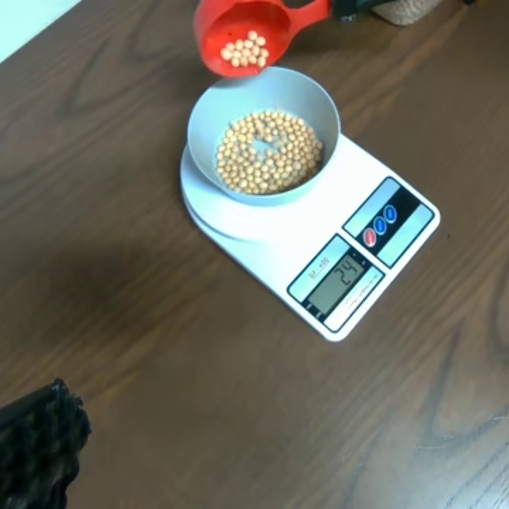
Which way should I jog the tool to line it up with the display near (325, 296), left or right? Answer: right
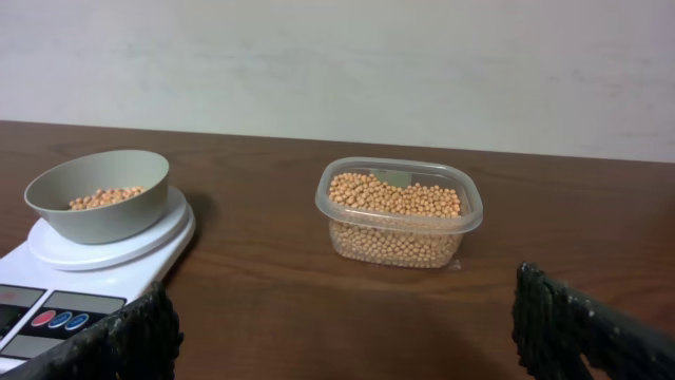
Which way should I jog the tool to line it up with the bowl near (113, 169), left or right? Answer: left
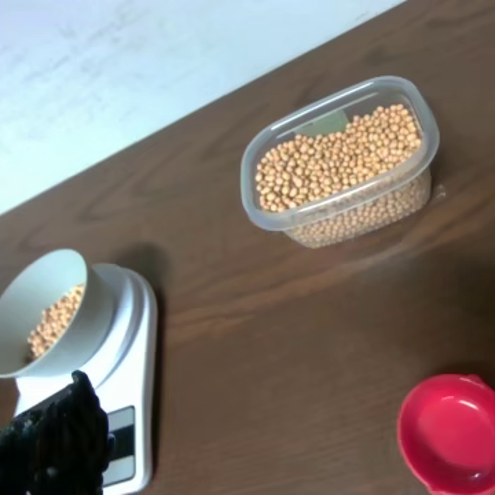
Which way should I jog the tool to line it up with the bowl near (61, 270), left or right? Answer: left
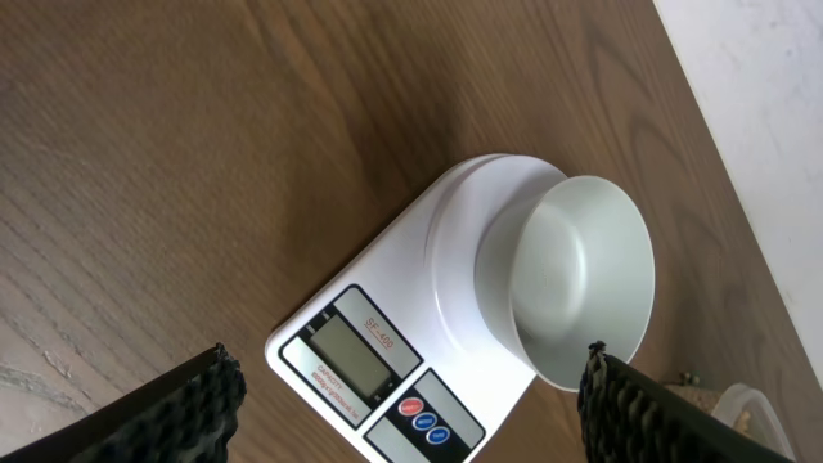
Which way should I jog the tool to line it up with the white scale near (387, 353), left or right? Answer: left
